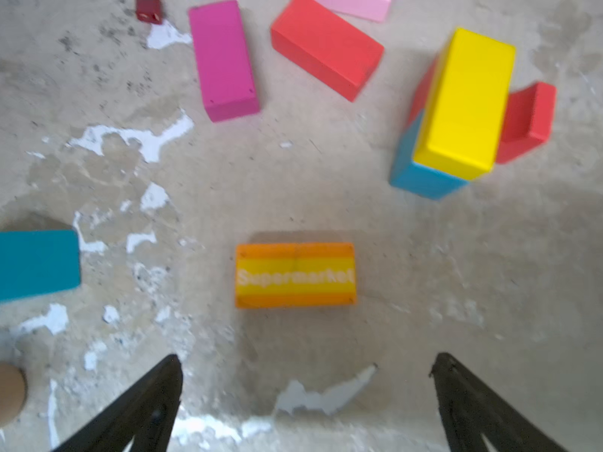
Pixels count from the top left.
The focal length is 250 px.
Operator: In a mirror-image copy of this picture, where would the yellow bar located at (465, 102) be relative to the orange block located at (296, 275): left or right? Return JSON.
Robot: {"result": "left"}
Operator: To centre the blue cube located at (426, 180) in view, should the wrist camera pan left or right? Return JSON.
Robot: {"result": "right"}
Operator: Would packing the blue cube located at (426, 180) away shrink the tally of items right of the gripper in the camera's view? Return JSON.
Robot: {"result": "yes"}
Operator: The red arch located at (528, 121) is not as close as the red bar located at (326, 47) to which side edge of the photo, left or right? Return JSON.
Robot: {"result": "left"}
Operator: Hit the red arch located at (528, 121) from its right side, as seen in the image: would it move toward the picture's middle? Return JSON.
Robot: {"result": "yes"}
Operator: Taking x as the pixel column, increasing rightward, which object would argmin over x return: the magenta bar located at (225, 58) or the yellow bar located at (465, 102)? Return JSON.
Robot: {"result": "the magenta bar"}
